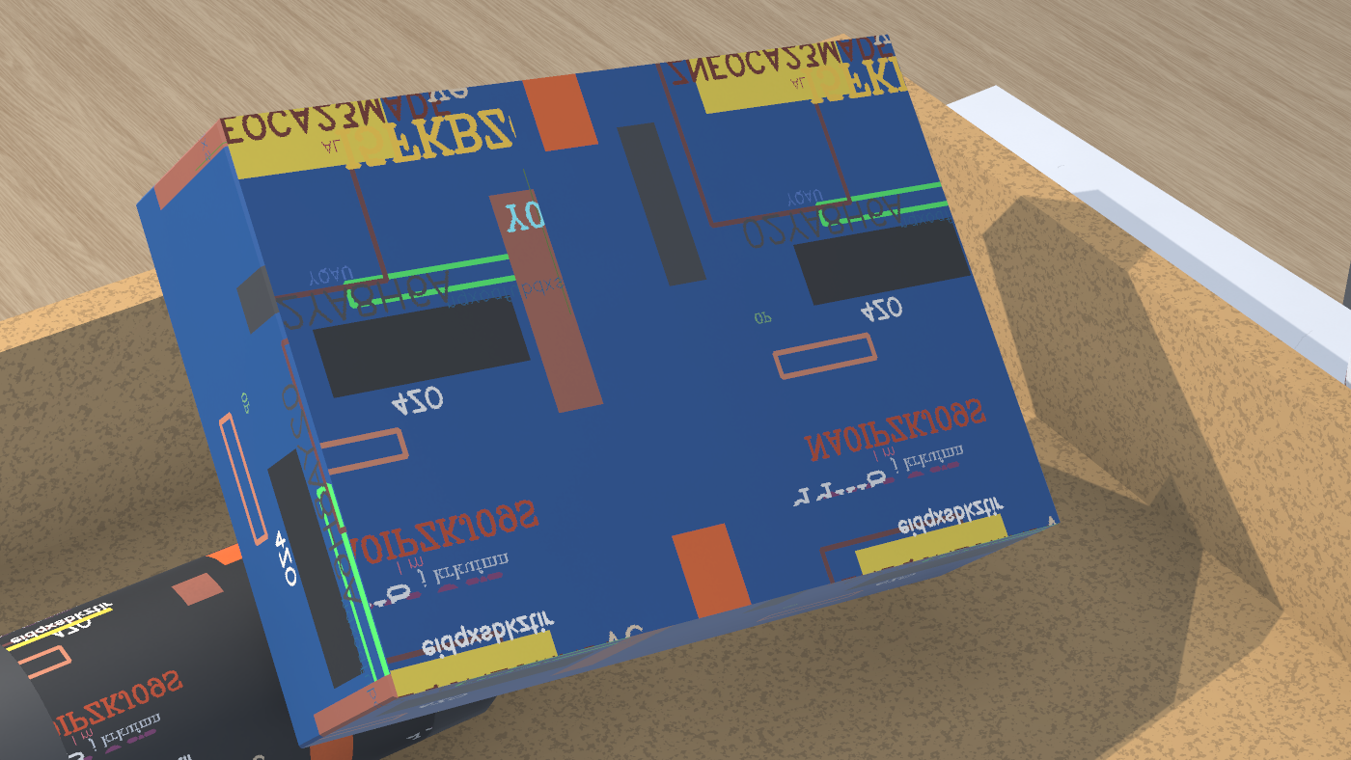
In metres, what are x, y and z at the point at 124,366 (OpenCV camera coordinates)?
(-0.156, -0.004, 0.811)

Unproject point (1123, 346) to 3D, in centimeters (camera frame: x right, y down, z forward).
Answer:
(13.1, -1.0, 83.4)

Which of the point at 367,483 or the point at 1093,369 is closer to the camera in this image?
the point at 367,483

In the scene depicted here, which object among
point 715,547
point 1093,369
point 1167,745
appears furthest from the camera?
point 1093,369

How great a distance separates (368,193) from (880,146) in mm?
158

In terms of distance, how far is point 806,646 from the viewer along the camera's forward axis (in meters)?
0.798

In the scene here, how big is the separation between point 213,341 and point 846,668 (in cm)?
20.7

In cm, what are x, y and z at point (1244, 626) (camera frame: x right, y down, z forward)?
(16.0, 7.0, 80.8)

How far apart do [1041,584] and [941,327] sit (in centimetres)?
9.7

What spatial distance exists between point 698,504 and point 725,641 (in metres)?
0.101

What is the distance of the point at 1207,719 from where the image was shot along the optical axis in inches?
30.59

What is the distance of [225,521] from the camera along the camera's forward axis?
0.839 m

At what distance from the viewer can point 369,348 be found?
674mm

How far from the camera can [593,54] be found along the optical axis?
9.454ft

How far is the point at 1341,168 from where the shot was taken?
272.8 cm

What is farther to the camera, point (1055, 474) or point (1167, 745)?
point (1055, 474)

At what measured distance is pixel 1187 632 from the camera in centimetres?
80.5

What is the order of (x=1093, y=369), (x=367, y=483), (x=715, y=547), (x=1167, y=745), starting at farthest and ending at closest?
(x=1093, y=369) > (x=1167, y=745) > (x=715, y=547) > (x=367, y=483)

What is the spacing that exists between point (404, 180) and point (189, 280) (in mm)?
58

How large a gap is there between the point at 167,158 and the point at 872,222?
2029 millimetres

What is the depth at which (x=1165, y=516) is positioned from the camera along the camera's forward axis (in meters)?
0.845

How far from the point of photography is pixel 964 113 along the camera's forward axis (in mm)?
1033
